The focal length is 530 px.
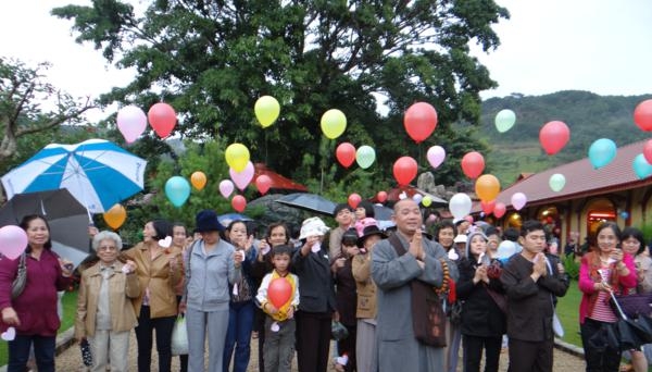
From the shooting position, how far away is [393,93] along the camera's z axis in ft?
55.7

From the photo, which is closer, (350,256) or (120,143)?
(350,256)

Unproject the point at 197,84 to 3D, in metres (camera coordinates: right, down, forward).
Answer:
(-3.67, -2.89, 15.09)

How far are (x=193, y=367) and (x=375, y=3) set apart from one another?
13948mm

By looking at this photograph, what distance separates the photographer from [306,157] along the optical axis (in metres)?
15.5

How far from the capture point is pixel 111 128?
57.1 feet

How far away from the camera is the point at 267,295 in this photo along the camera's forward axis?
4703mm

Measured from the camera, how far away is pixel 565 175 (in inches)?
785

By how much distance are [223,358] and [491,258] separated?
2.74 m

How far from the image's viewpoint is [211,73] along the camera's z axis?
1450 cm

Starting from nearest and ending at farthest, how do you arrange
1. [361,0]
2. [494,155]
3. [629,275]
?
[629,275] < [361,0] < [494,155]

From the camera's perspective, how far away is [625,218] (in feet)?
48.8

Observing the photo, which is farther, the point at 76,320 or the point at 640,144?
the point at 640,144

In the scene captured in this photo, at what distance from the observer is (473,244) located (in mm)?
5035

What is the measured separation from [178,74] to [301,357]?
13.4 metres

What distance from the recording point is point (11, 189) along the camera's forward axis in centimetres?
504

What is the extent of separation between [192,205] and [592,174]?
1289 cm

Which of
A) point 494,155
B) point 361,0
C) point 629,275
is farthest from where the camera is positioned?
point 494,155

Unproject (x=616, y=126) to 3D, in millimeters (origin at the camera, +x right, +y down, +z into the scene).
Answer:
(32511, -6624, 59250)

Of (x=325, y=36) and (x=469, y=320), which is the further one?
(x=325, y=36)

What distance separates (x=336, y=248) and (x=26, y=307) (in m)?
2.96

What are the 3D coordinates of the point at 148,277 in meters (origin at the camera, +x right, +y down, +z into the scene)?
(-1.69, 0.87, 5.04)

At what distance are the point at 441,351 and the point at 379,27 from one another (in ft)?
45.8
